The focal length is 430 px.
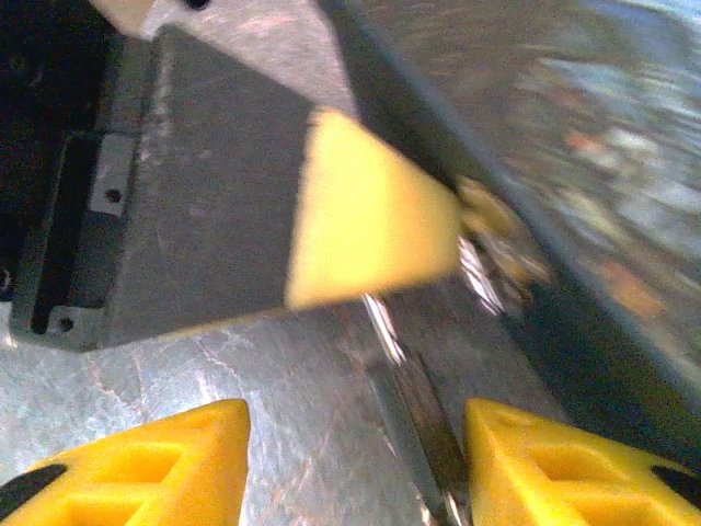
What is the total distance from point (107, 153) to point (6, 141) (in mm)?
15

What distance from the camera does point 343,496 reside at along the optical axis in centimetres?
13.2

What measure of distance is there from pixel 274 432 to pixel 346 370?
0.104 ft

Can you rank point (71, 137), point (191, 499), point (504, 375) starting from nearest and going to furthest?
point (191, 499) → point (71, 137) → point (504, 375)

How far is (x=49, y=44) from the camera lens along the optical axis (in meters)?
0.075

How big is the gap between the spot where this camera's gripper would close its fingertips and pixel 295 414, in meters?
0.056

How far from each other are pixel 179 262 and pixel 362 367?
83 millimetres

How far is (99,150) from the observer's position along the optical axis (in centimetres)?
8.3

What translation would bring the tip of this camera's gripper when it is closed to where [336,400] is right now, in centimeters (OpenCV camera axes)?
(-0.6, 1.1, 4.7)

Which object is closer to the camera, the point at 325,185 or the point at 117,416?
the point at 325,185

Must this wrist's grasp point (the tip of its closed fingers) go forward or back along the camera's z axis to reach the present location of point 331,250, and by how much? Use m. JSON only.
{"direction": "back", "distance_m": 0.019}

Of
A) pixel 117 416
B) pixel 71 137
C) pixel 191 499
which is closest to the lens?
pixel 191 499

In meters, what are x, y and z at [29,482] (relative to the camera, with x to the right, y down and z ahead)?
(-0.047, 0.032, 0.061)

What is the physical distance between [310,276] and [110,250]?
0.046m

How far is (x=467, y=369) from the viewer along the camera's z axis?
13.4 centimetres

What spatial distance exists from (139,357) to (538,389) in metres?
0.142

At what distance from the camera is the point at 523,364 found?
13.0 cm

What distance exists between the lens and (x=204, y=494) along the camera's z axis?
0.068m

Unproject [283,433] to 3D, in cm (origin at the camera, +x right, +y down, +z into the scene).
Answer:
(-2.4, 5.8, 14.2)

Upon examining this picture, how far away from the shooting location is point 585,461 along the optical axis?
7.0 cm

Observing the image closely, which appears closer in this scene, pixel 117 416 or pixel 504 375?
pixel 504 375

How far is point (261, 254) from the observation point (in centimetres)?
7.3

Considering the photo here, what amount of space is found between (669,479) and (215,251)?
3.06 inches

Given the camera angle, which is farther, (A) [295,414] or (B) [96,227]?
(A) [295,414]

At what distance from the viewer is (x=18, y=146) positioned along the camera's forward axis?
0.076 meters

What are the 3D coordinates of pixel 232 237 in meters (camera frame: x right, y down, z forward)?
(-0.021, -0.004, 0.074)

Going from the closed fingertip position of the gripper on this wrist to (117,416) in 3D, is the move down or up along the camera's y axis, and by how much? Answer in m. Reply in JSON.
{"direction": "down", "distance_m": 0.024}
